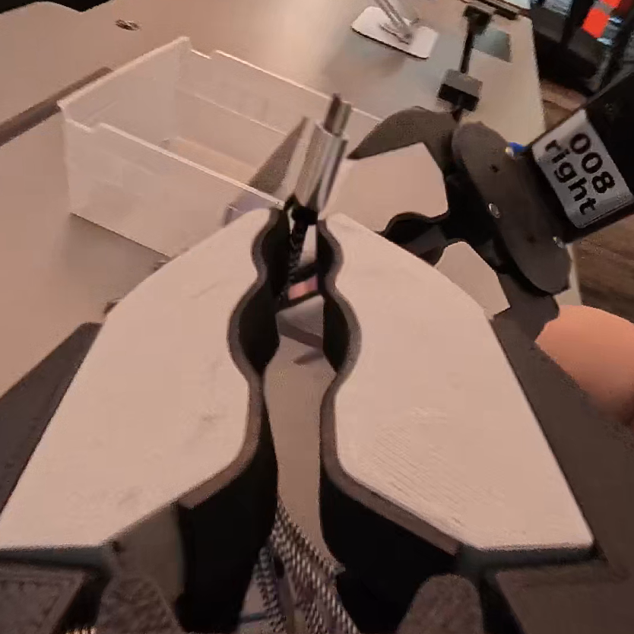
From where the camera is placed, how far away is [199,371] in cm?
8.7

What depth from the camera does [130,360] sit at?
88mm

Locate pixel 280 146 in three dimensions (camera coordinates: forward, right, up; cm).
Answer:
(56.1, -3.5, 16.4)

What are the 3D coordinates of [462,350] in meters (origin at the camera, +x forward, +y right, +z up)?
(0.090, 0.021, -0.004)

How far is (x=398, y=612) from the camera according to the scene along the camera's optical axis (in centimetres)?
34.9

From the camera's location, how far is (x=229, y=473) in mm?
73

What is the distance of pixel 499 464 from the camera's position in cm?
7.5

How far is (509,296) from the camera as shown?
21.0cm

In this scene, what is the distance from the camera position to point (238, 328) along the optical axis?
0.309 feet

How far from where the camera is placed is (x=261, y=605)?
339 mm

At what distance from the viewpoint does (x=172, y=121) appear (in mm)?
625
